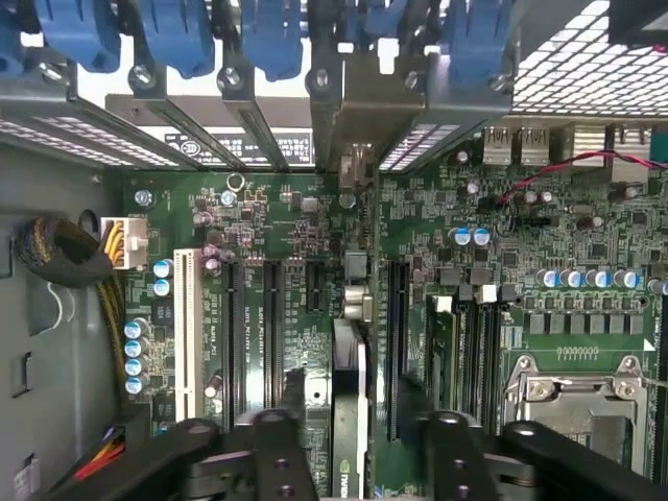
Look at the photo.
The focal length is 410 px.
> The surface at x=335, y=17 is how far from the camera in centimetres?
8.6 cm
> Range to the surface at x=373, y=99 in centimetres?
9.7 cm
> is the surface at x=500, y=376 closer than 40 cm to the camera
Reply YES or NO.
YES
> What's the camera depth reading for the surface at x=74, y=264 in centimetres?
14.8 cm
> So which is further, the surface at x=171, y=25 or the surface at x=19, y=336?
The surface at x=19, y=336
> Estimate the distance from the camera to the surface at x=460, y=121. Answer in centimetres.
10.6 cm
